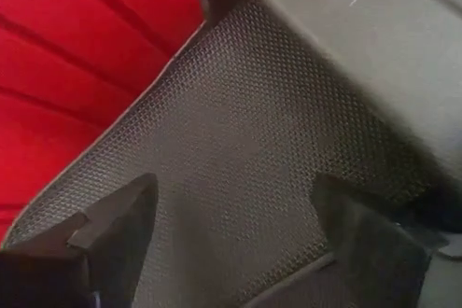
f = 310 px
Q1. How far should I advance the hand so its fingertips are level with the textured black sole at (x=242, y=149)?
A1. I'd say 0.5 in.

